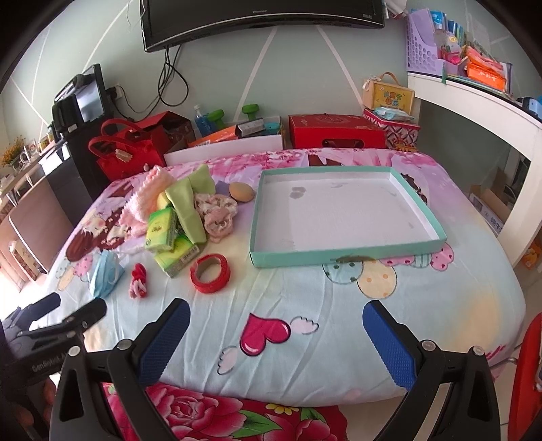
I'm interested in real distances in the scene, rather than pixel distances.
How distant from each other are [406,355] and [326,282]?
0.19 meters

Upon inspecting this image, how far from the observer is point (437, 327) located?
0.18 meters

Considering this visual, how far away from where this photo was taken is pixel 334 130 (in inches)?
23.69

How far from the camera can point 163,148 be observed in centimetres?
60.2

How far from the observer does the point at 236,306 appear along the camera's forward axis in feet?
0.78

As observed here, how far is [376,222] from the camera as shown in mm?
312

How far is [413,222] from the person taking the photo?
0.993 feet

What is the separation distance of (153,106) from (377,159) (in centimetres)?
95.0

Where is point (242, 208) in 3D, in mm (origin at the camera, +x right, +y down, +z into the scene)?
(-59, -56, 377)

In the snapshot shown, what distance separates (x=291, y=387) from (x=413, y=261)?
22.7 cm

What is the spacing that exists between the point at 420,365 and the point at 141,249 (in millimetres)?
401

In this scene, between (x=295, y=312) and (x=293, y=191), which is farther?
(x=293, y=191)

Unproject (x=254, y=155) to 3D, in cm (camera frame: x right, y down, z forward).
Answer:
(-5.6, -23.6, 55.7)

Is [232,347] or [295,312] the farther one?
[295,312]

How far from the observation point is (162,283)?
0.27 m

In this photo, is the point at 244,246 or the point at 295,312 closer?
the point at 295,312

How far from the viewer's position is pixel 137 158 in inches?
22.81

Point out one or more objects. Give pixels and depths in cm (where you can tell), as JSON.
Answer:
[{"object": "green cloth", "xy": [188, 200], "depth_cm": 30.8}, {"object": "red tape roll", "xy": [210, 273], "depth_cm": 27.8}, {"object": "floral scrunchie", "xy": [218, 212], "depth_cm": 32.0}, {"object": "blue face mask", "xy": [104, 273], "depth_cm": 25.0}, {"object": "red-pink hair tie", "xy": [138, 281]}, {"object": "empty teal tray", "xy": [342, 259], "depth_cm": 25.9}]
